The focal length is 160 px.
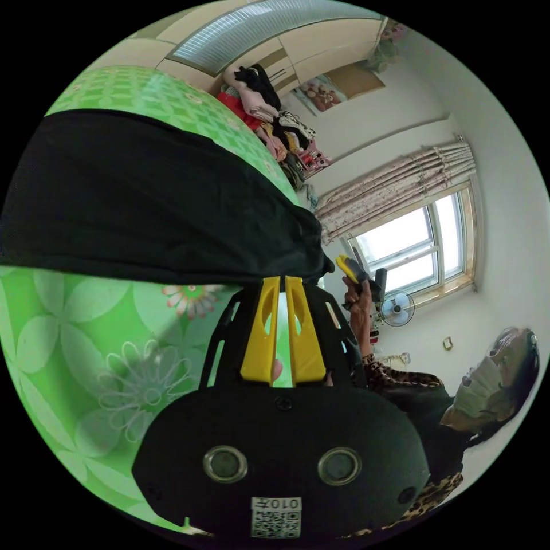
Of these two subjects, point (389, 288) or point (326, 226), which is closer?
point (326, 226)

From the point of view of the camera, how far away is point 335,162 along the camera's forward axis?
1.445 m

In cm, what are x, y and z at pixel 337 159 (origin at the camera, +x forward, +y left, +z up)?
(147.1, -70.2, 139.7)

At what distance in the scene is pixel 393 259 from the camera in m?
2.213

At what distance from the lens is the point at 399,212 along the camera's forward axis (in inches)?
57.98

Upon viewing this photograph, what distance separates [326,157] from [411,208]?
3.831 feet

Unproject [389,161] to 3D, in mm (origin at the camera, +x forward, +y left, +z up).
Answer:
(1198, -1234, 1295)

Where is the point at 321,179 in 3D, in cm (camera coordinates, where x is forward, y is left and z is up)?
(159.3, -50.5, 116.1)

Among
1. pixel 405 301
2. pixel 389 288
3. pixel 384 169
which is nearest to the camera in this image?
pixel 384 169

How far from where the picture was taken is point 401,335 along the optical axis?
7.156ft

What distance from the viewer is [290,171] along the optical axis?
131.2cm

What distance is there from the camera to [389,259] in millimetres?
2250

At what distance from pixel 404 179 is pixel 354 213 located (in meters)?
0.696

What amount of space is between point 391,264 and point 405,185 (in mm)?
1376

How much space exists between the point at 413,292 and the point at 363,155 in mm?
2455

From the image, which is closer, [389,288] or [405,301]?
[405,301]

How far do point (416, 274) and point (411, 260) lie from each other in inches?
15.96

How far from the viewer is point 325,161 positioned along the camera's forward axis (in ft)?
4.900

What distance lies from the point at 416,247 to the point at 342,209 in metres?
1.615

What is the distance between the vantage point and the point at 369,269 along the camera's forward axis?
2420 mm

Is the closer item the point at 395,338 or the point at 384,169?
the point at 384,169

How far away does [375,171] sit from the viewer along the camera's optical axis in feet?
4.341

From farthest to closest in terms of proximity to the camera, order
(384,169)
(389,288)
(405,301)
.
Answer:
(389,288), (405,301), (384,169)
